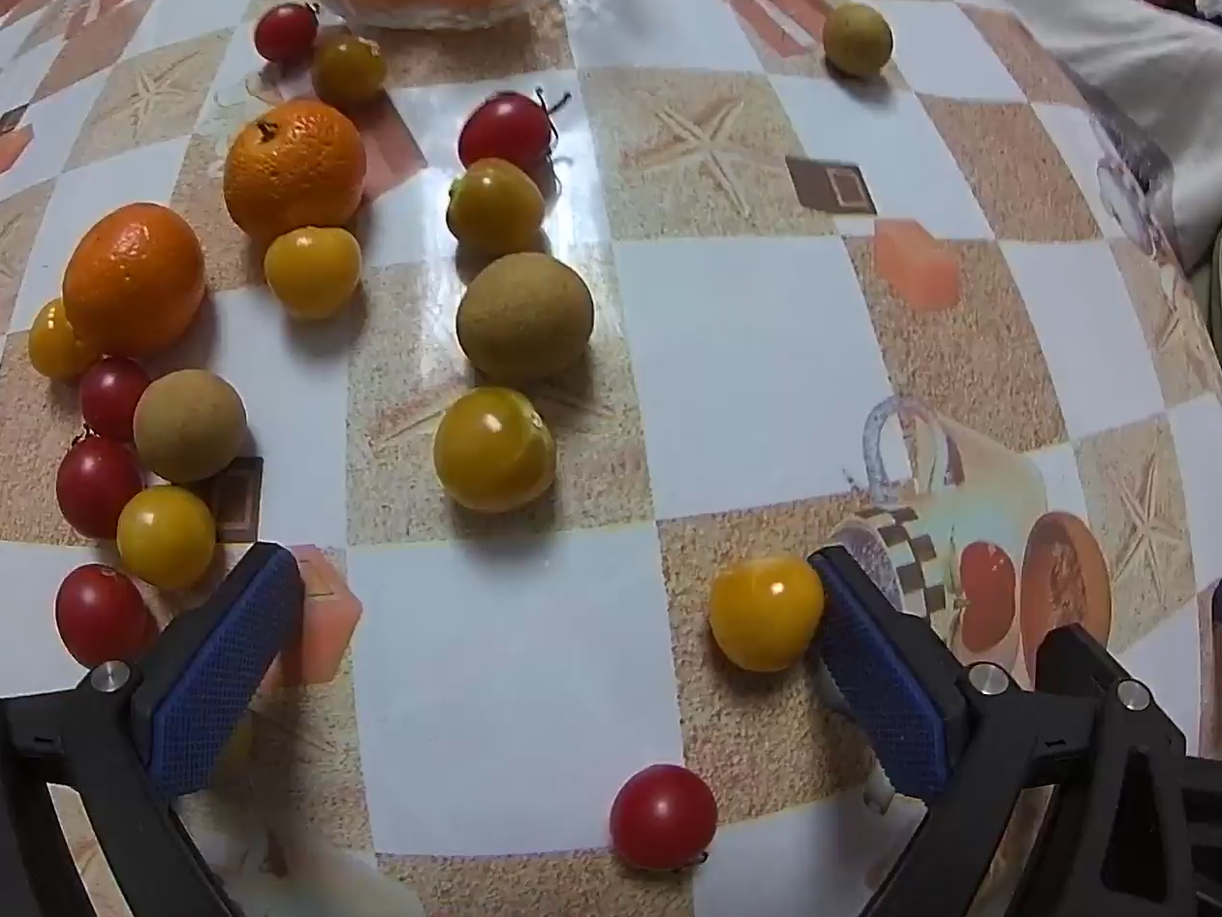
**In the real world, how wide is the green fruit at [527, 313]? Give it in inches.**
1.0 in or so.

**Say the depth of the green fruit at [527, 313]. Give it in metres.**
About 0.107 m from the camera.

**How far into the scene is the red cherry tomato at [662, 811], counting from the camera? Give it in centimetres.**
It's roughly 8.1 cm from the lens.

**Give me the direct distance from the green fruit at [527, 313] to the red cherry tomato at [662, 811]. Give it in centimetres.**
My estimate is 9.2 cm.

